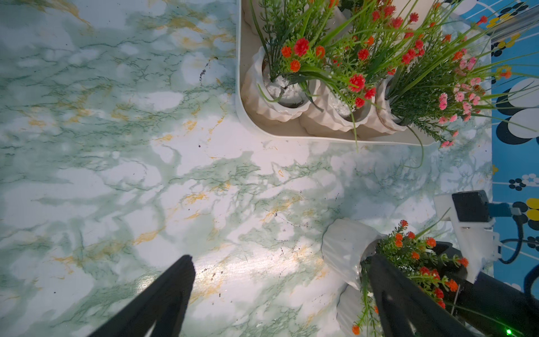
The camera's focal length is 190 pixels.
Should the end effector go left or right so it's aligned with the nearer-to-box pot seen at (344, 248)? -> Right.
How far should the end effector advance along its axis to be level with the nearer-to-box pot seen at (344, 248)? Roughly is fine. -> 136mm.
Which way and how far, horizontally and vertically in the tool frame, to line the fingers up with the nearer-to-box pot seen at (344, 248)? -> 100mm to the right / 156mm down.
